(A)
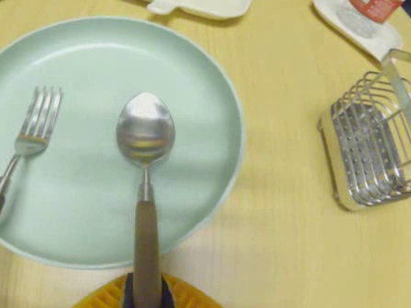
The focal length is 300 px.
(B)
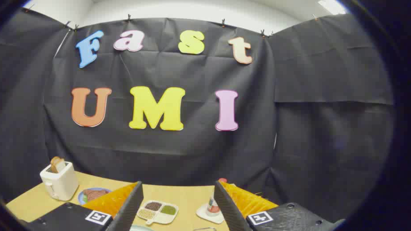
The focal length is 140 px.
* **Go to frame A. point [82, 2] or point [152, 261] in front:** point [152, 261]
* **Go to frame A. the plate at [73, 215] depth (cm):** 17.1
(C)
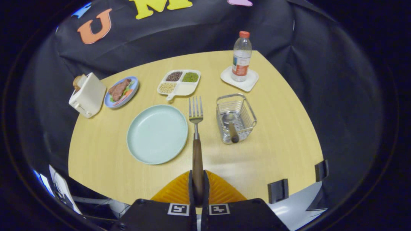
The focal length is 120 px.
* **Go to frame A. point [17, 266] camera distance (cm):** 15.1
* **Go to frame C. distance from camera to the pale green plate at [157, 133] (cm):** 35.4
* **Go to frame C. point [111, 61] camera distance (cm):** 59.9
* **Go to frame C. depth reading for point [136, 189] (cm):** 25.1
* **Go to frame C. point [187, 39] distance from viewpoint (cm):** 61.4
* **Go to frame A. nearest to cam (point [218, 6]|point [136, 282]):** point [136, 282]
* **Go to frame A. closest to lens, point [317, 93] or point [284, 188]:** point [284, 188]
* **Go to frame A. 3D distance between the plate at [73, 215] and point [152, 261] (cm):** 7.3
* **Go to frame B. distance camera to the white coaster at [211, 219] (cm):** 45.0
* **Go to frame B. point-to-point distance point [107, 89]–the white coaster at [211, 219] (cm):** 100.4
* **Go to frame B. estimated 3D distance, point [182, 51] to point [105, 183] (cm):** 107.2
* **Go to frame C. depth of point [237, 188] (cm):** 24.4
